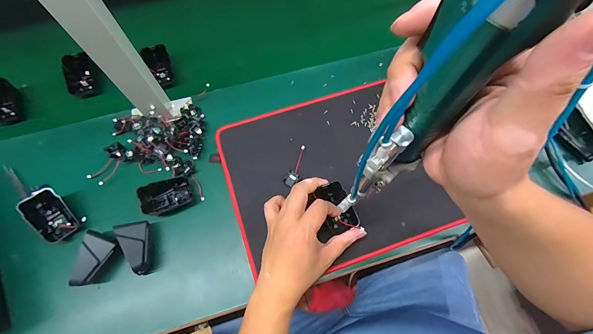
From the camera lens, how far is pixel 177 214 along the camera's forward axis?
431mm

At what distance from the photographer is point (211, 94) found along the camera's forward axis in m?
0.488

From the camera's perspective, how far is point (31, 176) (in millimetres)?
439

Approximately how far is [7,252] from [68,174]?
126 millimetres

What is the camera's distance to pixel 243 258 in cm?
41.1

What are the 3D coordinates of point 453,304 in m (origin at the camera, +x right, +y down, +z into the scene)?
(0.264, 0.233, 0.489)

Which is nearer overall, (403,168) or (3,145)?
(403,168)

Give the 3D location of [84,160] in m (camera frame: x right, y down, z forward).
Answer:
(-0.328, -0.011, 0.448)

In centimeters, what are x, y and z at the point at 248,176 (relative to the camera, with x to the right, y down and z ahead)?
(-7.5, 1.6, 45.4)

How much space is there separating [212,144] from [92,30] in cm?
21.5

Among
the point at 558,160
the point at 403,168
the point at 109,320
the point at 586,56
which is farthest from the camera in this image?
the point at 558,160

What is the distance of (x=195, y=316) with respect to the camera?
1.287 ft

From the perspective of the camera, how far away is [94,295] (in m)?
0.393

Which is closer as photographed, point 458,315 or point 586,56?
point 586,56

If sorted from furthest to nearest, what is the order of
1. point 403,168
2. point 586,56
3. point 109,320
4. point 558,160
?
point 558,160 → point 109,320 → point 403,168 → point 586,56

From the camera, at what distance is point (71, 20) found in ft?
0.937

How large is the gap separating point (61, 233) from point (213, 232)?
211 mm

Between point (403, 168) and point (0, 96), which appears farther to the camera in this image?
point (0, 96)

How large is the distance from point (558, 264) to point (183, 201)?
0.430 m

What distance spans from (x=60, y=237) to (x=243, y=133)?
11.70 inches

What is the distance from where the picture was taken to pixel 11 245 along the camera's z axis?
0.405 m

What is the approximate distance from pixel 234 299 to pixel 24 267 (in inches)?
11.56

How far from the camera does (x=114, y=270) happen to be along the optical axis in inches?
15.96
